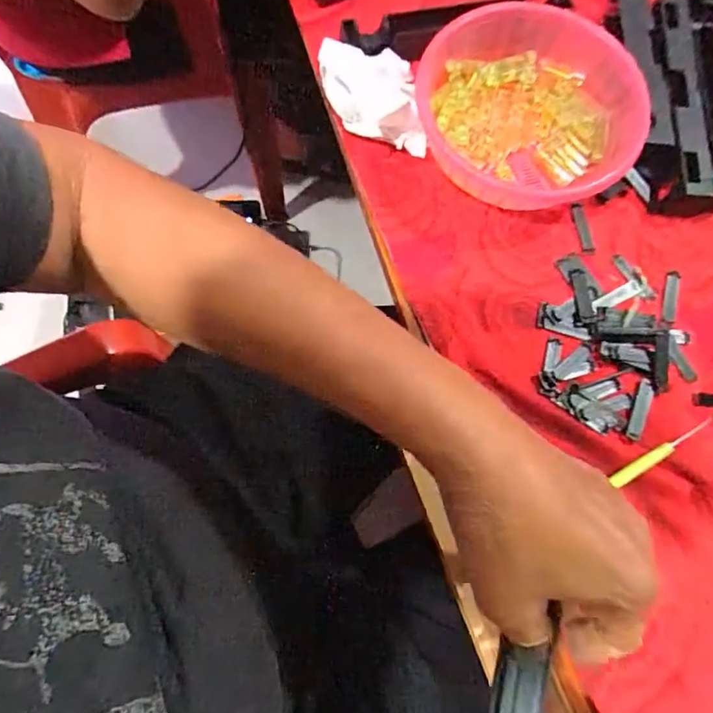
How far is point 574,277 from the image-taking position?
1.318 feet

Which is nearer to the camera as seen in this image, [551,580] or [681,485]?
[551,580]

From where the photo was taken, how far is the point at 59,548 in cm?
20.6

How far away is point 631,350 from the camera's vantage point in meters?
0.388

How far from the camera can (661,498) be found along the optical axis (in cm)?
35.6

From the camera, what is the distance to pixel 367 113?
0.396m

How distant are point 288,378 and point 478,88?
0.333 m

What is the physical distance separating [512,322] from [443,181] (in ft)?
0.406

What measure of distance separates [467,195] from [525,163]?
0.203 ft

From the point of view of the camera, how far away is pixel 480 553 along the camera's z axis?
0.694 feet

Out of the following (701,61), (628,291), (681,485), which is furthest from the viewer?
(701,61)

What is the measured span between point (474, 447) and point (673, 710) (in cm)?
27.3

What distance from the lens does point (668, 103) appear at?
0.429 m

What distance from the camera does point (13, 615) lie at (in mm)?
181

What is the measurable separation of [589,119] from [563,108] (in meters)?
0.023

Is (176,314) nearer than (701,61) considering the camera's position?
Yes

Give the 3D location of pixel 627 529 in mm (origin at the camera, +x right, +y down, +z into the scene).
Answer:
(112, 72, 217)

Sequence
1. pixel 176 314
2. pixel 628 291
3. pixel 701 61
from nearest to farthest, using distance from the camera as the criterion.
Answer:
pixel 176 314 < pixel 628 291 < pixel 701 61

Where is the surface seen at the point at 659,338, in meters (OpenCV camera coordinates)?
(0.225, -0.013, 0.392)

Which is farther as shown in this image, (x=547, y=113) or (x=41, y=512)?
(x=547, y=113)

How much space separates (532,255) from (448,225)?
69mm

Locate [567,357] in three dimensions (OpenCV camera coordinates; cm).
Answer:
(15.4, 0.1, 38.3)

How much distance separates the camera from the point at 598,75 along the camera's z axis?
0.427m
